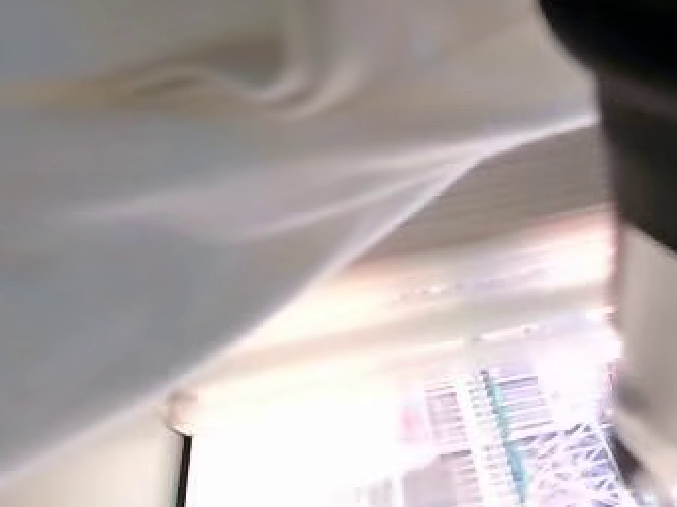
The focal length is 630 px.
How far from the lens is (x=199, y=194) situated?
125mm

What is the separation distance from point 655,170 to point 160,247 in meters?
0.094

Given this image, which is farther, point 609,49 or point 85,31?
point 85,31

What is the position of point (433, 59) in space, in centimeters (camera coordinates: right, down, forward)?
(1.8, -3.6, 11.4)

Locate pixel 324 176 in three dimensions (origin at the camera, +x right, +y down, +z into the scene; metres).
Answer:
(-0.003, -0.015, 0.123)

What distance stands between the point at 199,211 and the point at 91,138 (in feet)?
0.078

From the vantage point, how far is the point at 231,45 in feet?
0.345

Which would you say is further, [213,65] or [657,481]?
[657,481]

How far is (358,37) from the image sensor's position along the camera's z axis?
0.104 metres

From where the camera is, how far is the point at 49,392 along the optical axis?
0.147 metres

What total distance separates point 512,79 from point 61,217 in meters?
0.088

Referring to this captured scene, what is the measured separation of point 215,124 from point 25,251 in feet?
0.152

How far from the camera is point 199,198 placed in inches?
4.93

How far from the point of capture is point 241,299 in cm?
14.0

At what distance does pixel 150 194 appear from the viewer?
0.120m

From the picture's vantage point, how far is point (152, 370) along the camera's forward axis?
14.4cm

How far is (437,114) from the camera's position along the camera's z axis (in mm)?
119

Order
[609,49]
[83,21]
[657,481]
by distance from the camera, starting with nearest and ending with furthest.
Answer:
[609,49]
[83,21]
[657,481]

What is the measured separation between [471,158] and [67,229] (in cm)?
8.4

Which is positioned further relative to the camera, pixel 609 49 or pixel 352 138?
pixel 352 138

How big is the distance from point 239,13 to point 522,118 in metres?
0.056

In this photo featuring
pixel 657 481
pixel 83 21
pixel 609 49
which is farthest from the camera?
pixel 657 481

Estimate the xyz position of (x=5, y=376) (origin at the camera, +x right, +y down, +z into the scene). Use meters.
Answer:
(-0.070, 0.026, 0.145)
